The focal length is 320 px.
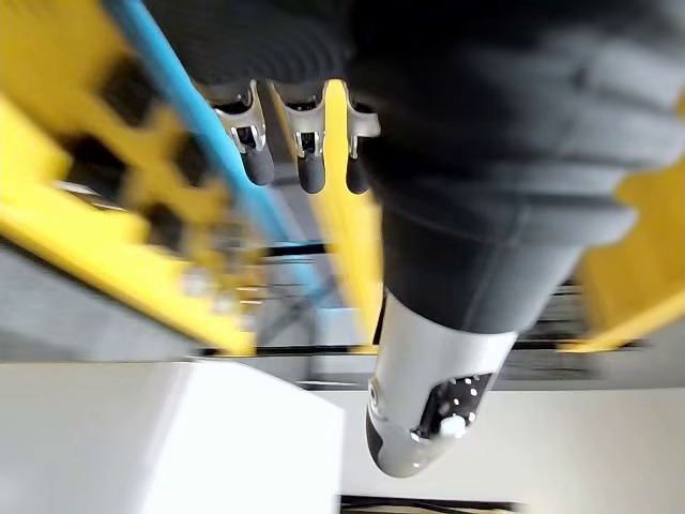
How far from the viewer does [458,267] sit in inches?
2.78

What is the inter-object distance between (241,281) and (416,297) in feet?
3.31

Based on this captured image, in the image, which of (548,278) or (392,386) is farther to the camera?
(392,386)

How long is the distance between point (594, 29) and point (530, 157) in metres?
0.02

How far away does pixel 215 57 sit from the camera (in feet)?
0.24

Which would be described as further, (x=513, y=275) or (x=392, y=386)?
(x=392, y=386)

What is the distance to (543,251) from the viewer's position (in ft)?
0.21

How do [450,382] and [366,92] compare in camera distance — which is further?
[450,382]

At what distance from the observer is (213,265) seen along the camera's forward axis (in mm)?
880

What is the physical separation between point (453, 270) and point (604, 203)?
2.9cm

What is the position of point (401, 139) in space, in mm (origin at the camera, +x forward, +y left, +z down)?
(62, -10, -24)

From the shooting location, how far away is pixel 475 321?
8.6 cm

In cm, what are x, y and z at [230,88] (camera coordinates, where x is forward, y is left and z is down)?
(8.6, 3.2, -4.7)

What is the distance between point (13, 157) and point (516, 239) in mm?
621

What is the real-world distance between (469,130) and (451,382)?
0.09 metres

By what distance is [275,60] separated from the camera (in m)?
0.07

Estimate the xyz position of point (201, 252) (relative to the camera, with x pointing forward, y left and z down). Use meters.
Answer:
(0.833, 0.390, -0.035)

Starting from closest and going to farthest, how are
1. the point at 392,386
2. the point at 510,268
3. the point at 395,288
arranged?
the point at 510,268, the point at 395,288, the point at 392,386

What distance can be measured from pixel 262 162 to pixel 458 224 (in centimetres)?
11.4

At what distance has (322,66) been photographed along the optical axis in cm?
6.6

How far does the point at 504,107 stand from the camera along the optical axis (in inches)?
1.96

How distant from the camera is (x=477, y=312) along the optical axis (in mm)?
80

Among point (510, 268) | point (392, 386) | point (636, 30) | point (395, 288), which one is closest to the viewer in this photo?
point (636, 30)
